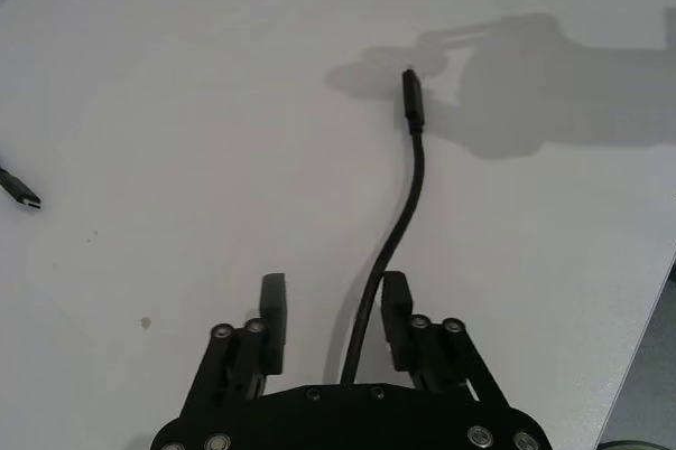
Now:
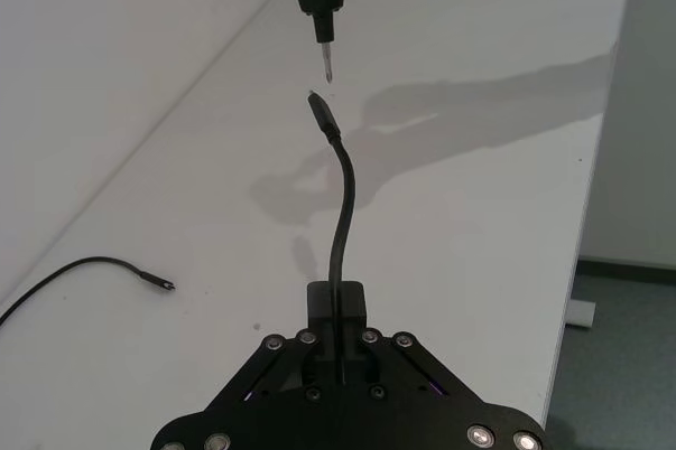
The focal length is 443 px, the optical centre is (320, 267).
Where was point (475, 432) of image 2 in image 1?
on the gripper
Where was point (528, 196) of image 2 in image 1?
[605, 204]
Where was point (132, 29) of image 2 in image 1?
out of view
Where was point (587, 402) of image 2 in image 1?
hidden
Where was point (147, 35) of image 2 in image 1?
out of view
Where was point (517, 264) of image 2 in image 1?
[562, 314]
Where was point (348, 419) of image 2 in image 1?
on the gripper
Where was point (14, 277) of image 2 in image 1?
out of view
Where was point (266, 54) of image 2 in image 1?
out of view
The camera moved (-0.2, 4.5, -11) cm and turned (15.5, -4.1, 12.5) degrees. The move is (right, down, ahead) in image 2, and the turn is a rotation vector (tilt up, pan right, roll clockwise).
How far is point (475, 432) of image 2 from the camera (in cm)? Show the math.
Same point in image 1: it moves with the camera, so can't triangulate
Depth ≈ 9.9 cm
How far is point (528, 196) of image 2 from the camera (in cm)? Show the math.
Same point in image 1: (605, 204)
Lens distortion: small
Corrected for the turn = (605, 204) rotated by (-15.5, 4.1, -12.5) degrees = (637, 258)
Disparity in x = 637 - 528 = 109 px
Pixels from centre = 637 - 320 = 317 px
Depth = (focal length × move right - pixels from centre × move ahead) / disparity = (443 × (-0.2) - 317 × (-11)) / 109 = (-88.6 - (-3487)) / 109 = 3398.4 / 109 = 31.2 cm
